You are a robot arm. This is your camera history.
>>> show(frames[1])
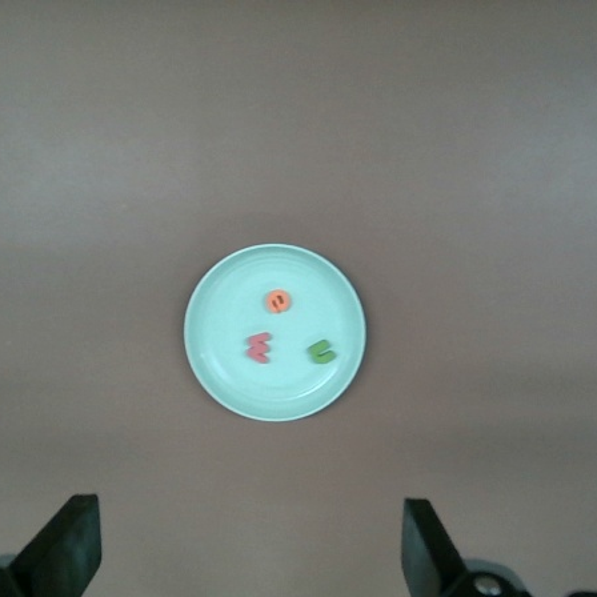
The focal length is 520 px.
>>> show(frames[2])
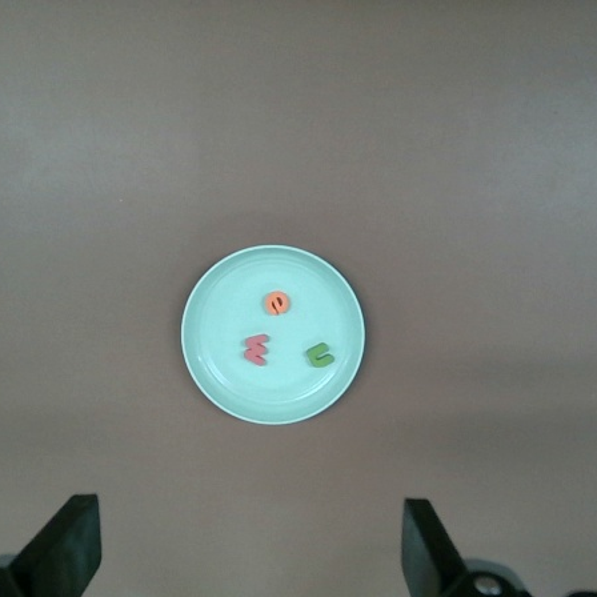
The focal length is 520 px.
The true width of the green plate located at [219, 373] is 0.201 m.
